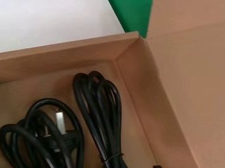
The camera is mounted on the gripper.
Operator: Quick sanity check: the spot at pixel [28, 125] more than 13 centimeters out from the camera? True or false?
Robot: True.
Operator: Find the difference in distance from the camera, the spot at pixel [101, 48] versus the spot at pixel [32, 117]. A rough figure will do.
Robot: That's about 3 centimeters.
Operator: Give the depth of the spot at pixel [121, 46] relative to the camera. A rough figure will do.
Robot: About 25 centimeters.
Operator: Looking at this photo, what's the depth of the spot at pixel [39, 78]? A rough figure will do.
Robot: Roughly 23 centimeters from the viewpoint.
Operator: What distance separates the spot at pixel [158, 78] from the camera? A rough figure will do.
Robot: The camera is 24 centimeters from the spot at pixel [158, 78].
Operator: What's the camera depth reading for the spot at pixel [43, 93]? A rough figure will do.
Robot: The camera is 23 centimeters from the spot at pixel [43, 93].
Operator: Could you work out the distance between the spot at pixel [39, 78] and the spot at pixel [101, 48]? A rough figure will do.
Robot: That's roughly 7 centimeters.
